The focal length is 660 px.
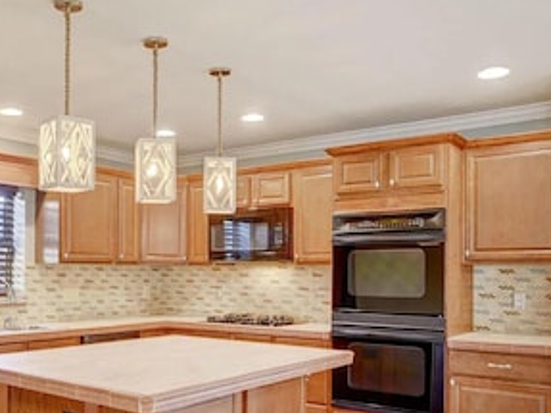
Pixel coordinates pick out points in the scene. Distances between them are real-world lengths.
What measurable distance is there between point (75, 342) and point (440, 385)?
245cm

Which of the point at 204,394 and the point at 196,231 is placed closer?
the point at 204,394

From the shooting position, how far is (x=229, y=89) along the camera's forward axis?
404 centimetres

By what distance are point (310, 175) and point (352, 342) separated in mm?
1355

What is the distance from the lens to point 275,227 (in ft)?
17.6

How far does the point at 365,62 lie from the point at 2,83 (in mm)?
2087

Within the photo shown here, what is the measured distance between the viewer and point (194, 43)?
3214mm

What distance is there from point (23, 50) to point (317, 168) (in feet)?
8.51

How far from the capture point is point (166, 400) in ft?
7.23

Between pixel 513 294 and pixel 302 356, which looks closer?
pixel 302 356

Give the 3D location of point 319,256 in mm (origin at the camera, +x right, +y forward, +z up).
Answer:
(321, 5147, -388)

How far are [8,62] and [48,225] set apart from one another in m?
1.85

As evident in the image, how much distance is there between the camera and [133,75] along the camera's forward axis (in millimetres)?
3722

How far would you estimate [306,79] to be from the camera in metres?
3.90

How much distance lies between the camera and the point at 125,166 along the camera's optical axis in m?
6.04

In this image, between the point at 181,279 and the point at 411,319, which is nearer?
the point at 411,319

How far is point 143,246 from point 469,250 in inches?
104

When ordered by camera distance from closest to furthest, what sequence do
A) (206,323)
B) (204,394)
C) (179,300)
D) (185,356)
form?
(204,394) → (185,356) → (206,323) → (179,300)

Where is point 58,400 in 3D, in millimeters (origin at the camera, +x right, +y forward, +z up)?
(-917, 2663, -821)

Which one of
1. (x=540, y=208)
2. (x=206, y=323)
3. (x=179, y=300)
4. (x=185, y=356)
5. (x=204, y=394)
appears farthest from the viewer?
(x=179, y=300)

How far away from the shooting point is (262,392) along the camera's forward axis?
10.4 feet

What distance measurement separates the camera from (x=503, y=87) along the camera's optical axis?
4195 mm

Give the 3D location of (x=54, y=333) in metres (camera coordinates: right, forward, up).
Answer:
(-1.50, 4.30, -0.86)
